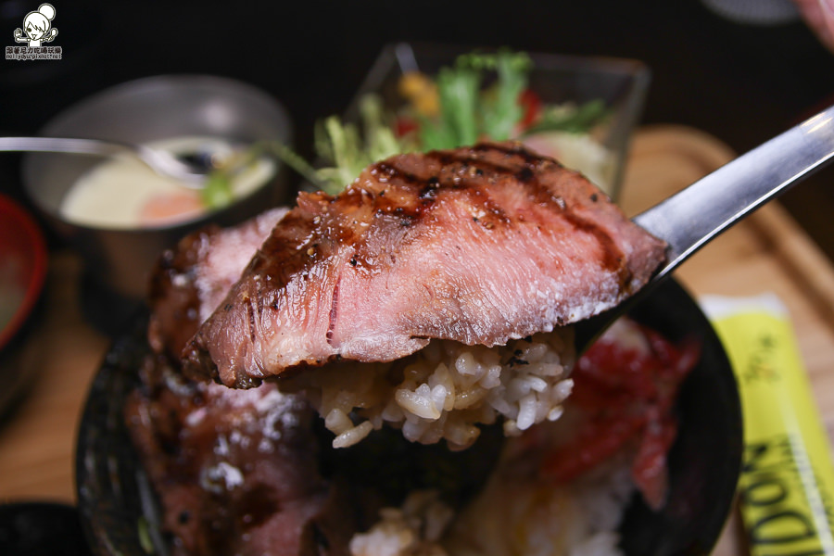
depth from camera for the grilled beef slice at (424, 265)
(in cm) 12.9 cm
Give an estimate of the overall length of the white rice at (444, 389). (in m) 0.044 m
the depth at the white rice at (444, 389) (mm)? 130 mm
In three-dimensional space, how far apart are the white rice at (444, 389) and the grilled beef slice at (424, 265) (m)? 0.019 m
